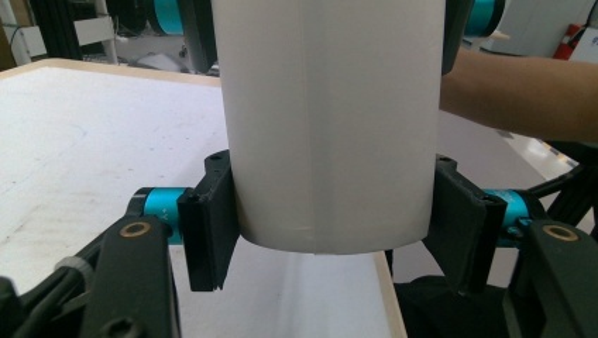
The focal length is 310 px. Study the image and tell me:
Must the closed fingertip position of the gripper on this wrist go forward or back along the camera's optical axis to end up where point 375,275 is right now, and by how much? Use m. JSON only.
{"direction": "forward", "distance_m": 0.111}

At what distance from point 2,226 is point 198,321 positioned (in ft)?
0.55

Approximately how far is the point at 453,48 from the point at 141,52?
315.7 centimetres

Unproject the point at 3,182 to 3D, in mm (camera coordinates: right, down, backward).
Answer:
(-250, 11, -258)

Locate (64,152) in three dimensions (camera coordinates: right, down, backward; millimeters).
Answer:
(-237, -16, -306)

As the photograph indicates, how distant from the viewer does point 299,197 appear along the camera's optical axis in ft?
0.25

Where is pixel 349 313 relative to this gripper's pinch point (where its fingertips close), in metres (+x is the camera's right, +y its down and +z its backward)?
(0.022, 0.085, -0.082)

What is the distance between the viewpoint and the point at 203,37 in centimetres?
9.6

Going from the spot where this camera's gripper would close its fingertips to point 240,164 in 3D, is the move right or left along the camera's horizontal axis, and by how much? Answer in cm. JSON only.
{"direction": "left", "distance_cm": 2.5}

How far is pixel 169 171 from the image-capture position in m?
0.30

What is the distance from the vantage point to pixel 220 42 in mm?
77

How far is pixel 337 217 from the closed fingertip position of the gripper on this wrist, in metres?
0.04

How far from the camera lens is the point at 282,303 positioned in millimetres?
195

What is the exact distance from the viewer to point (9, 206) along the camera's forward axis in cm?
23.6

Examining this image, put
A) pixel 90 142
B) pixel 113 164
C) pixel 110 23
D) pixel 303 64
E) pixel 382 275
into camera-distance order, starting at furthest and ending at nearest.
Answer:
pixel 110 23
pixel 90 142
pixel 113 164
pixel 382 275
pixel 303 64

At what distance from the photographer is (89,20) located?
202.7 cm

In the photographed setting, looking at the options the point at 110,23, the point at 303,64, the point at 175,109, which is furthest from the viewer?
the point at 110,23

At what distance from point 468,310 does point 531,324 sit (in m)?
0.32

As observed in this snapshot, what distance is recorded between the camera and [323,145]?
0.235 ft

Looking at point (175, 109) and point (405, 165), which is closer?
point (405, 165)

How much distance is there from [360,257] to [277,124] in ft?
0.63

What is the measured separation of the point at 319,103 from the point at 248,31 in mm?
23

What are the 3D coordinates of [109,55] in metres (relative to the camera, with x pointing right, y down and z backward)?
(-1.473, -0.881, -2.354)

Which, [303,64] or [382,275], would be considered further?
[382,275]

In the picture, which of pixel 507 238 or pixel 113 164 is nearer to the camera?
pixel 507 238

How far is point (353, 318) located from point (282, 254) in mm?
67

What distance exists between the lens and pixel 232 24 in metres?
0.07
